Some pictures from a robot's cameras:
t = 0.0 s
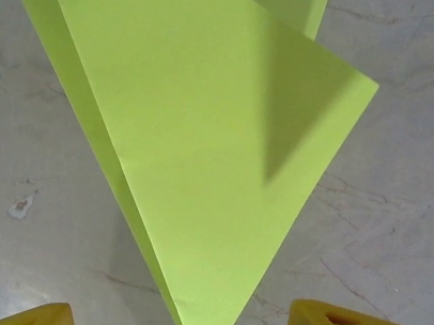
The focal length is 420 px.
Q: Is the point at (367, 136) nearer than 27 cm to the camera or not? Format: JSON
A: {"estimate": true}
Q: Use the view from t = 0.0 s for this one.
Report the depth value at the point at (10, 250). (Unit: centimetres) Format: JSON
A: {"estimate_cm": 12.7}
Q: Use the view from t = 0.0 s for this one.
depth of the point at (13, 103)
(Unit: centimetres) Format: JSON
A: {"estimate_cm": 12.7}
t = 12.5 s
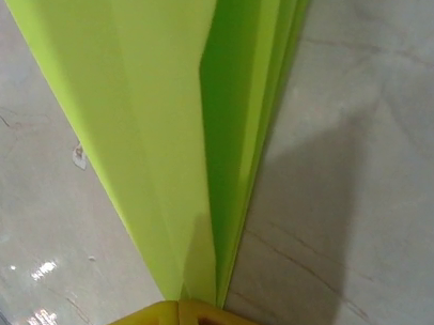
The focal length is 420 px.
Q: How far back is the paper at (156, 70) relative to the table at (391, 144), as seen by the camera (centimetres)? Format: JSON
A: {"estimate_cm": 2.1}
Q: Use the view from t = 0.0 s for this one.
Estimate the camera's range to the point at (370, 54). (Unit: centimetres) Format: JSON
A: {"estimate_cm": 13.5}
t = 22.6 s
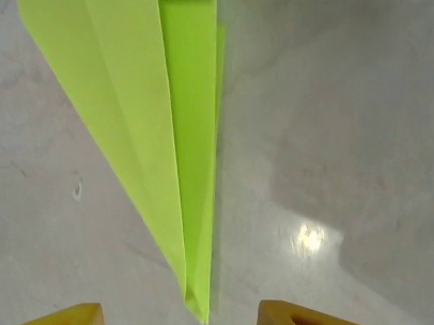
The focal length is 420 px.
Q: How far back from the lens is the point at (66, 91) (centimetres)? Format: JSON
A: {"estimate_cm": 15.0}
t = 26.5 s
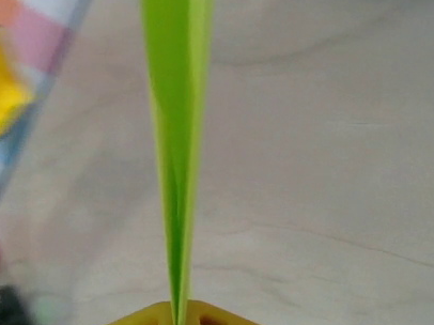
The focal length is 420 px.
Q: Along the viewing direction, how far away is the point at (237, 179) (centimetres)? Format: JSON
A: {"estimate_cm": 35.0}
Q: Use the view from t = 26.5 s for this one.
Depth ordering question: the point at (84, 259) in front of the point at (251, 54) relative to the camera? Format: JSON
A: {"estimate": false}
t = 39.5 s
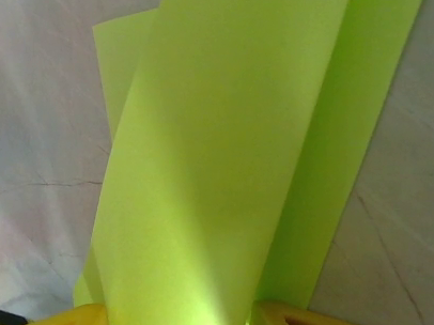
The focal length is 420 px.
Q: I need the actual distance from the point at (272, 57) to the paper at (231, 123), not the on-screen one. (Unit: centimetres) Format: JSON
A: {"estimate_cm": 1.4}
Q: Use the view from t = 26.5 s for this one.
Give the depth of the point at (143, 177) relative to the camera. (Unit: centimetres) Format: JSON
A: {"estimate_cm": 42.8}
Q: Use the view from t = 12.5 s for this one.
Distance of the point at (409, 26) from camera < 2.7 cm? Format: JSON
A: {"estimate": false}
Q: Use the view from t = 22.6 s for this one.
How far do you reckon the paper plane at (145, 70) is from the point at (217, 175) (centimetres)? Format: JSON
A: {"estimate_cm": 3.8}
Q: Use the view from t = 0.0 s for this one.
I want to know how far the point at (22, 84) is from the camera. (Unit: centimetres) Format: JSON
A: {"estimate_cm": 12.7}
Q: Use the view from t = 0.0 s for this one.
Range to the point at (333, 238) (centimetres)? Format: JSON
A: {"estimate_cm": 13.4}
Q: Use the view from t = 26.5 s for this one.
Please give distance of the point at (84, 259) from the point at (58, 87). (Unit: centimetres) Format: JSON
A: {"estimate_cm": 29.6}
